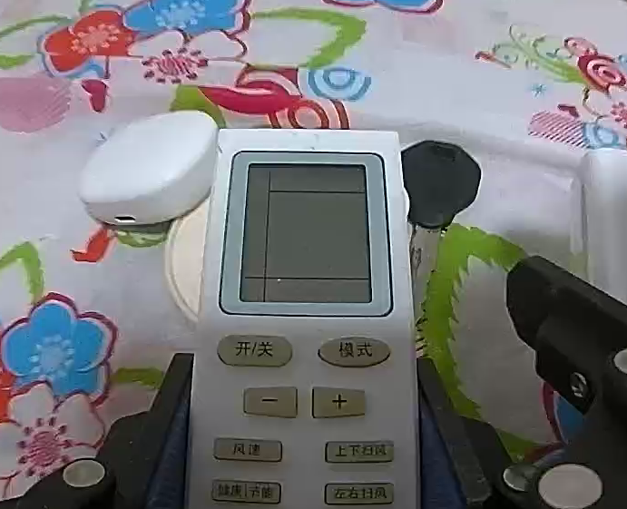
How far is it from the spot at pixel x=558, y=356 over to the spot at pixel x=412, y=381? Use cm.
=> approx. 2.8 cm
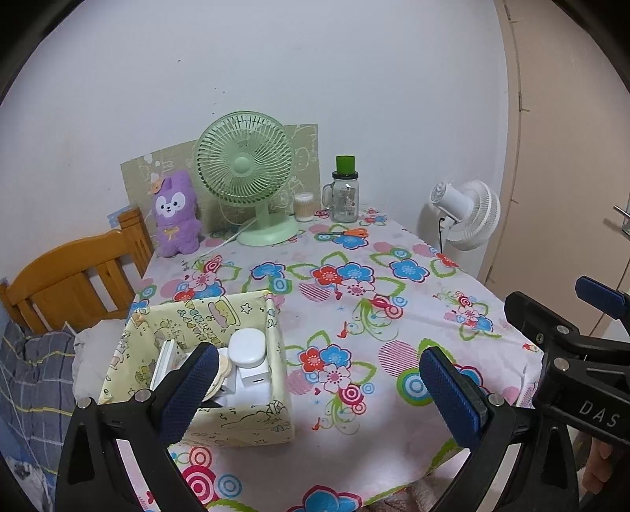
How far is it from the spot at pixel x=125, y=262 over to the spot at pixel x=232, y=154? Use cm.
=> approx. 52.1 cm
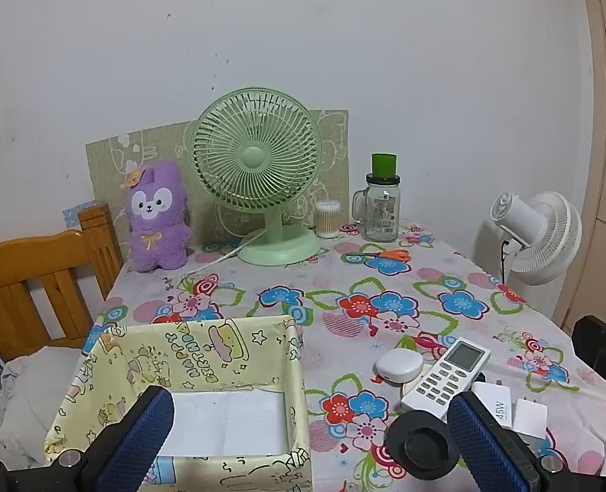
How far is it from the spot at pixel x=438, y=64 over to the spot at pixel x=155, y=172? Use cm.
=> approx. 73.7 cm
